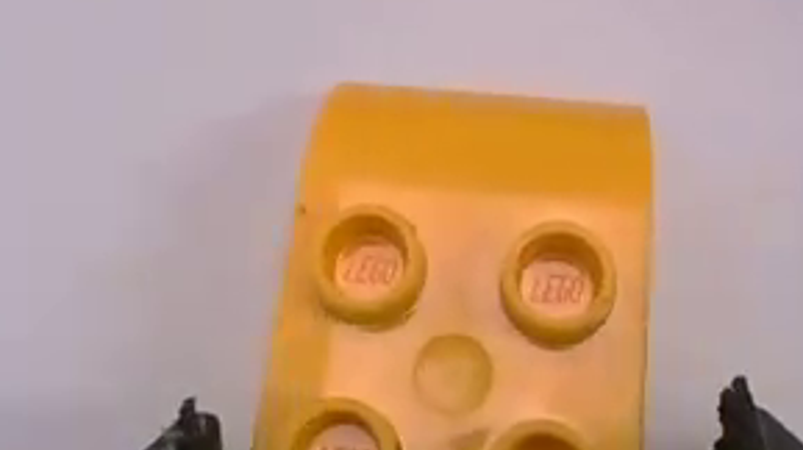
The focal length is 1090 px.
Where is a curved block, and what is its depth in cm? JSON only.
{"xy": [451, 376], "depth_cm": 8.7}
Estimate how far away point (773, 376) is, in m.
0.11
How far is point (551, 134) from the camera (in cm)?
9.8
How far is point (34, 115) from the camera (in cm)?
12.5
